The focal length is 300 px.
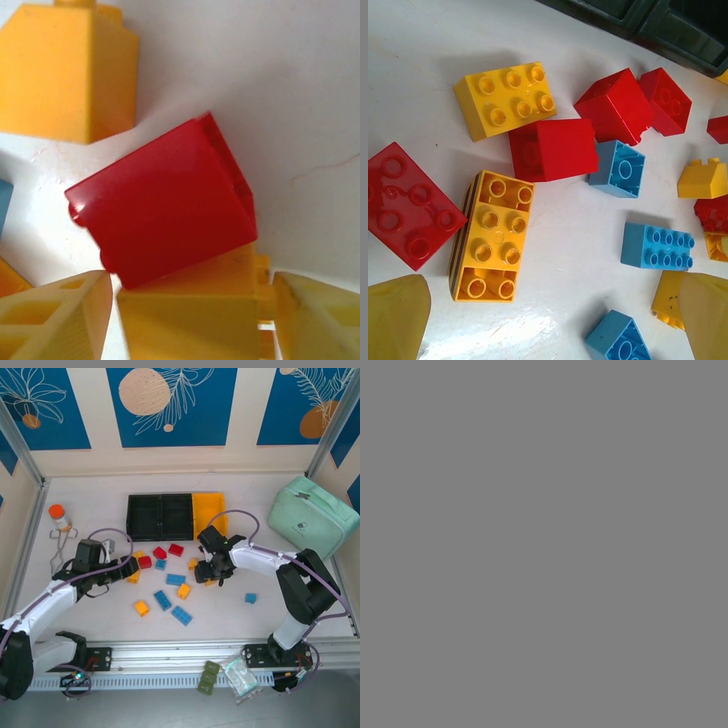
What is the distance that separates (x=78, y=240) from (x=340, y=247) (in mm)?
95

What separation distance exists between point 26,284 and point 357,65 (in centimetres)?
14.5

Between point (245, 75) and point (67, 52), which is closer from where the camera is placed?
point (67, 52)

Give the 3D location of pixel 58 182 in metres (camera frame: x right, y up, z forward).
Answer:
(-0.045, -0.001, 0.110)

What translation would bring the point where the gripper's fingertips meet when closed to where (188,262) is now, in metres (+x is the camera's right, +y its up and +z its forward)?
(-0.002, 0.013, -0.021)

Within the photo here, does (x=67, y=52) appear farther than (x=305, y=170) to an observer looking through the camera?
No

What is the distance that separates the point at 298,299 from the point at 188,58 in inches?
2.90

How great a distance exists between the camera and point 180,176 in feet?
0.22

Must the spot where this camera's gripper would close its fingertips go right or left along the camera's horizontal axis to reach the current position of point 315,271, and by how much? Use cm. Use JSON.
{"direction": "right", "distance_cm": 4.3}

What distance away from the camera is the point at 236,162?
0.09 metres

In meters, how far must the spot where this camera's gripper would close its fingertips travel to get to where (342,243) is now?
0.05

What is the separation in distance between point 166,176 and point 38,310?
0.05 m

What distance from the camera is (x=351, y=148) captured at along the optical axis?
0.09 meters

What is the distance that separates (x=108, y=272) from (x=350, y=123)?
8.2cm

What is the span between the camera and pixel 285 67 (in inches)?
3.32

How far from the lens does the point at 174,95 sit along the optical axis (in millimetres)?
93

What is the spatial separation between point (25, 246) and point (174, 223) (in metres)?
0.08

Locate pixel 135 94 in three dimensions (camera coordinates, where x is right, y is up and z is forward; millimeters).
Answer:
(-14, 27, 94)

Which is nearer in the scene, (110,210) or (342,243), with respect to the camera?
(110,210)

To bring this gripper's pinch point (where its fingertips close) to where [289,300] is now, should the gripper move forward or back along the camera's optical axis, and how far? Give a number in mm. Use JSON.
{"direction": "back", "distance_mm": 19}

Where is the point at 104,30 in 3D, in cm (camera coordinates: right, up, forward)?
(-1.7, 3.4, 6.8)

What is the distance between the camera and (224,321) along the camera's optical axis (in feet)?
0.25

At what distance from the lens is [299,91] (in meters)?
0.09

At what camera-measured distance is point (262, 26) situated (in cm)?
8.3

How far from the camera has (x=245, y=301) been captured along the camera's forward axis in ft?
0.24
